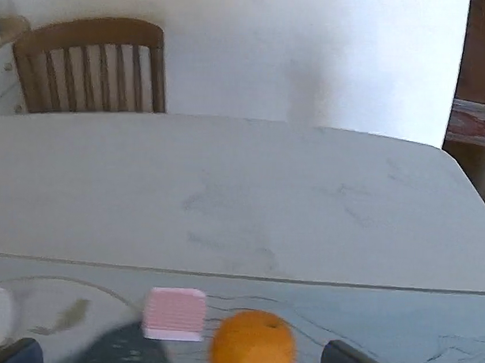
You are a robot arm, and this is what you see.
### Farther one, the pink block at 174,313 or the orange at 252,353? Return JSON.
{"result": "pink block"}

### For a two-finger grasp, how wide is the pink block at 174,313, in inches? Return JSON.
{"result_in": 1.9}

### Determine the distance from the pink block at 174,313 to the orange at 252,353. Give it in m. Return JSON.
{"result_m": 0.089}

